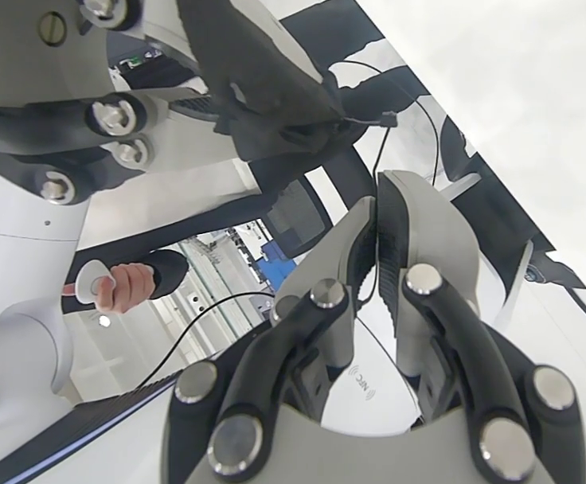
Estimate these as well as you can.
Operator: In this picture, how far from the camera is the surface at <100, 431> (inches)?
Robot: 16.1 in.
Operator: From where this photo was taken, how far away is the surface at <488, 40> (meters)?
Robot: Somewhere near 0.274 m.
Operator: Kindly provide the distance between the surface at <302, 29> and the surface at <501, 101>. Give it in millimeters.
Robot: Around 604 mm.
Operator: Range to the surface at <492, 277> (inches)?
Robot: Roughly 18.0 in.
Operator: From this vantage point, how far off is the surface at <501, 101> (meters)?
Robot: It's roughly 0.300 m from the lens.
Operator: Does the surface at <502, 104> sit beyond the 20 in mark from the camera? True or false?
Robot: false
